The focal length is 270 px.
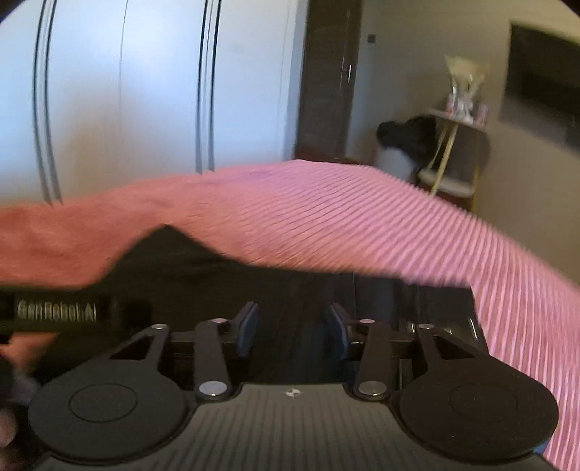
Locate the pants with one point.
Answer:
(203, 275)

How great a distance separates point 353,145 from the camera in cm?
233.7

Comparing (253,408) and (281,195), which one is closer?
(253,408)

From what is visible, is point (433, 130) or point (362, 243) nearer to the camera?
point (362, 243)

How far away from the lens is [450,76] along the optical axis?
3.871ft

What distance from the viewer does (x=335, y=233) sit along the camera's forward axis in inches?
15.77

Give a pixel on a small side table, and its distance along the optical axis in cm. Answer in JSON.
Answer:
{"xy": [446, 155], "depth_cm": 130.8}

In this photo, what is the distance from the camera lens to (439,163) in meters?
1.497

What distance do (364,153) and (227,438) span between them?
8.087ft

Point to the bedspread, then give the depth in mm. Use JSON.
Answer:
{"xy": [399, 225], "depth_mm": 433}

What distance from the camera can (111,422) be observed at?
3.9 centimetres

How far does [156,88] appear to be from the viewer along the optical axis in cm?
97.8

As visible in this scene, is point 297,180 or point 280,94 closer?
point 297,180

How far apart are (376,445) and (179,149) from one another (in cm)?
140.9

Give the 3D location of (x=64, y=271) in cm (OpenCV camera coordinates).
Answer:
(-31.5, 2.8, 27.6)

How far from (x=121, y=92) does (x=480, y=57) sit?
2.056 meters

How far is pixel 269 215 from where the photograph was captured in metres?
0.435

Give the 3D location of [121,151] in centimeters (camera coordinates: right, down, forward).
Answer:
(-82.2, -47.4, 104.8)

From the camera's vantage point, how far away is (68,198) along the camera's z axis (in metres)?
0.984

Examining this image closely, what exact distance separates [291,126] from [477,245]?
1305 mm
